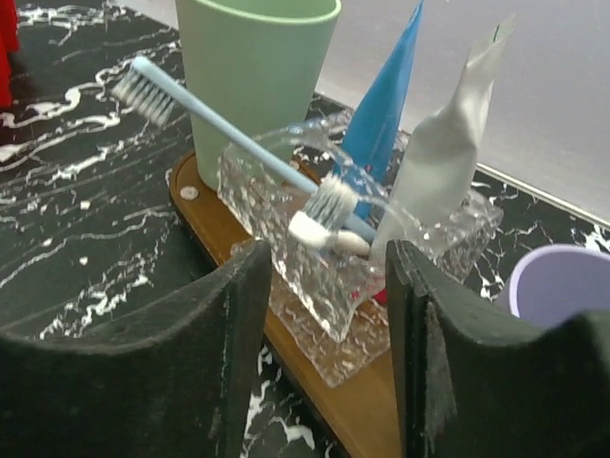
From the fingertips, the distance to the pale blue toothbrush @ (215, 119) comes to 2.8 in.
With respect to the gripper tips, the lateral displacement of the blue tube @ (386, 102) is 1.0 in to the right.
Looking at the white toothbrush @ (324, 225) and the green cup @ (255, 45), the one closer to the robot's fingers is the white toothbrush.
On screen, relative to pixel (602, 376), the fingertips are higher.
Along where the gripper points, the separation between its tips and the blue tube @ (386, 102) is 3.1 in.
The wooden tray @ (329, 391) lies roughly 3.9 in from the fingertips.
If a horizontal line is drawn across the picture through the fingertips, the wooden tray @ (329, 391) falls below it.
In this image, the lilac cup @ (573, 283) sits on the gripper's right.
